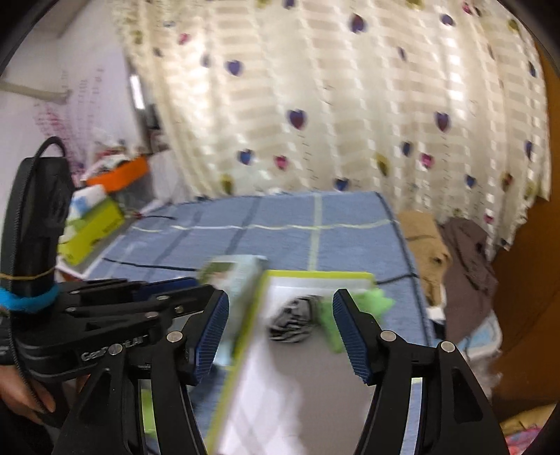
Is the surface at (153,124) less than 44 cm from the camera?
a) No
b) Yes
a)
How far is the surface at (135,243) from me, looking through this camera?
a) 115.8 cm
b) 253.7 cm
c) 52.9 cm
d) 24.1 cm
c)
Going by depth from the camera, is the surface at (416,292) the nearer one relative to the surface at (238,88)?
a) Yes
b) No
a)
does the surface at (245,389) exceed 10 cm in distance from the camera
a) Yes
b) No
a)
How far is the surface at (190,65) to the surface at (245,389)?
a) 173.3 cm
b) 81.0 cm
b)
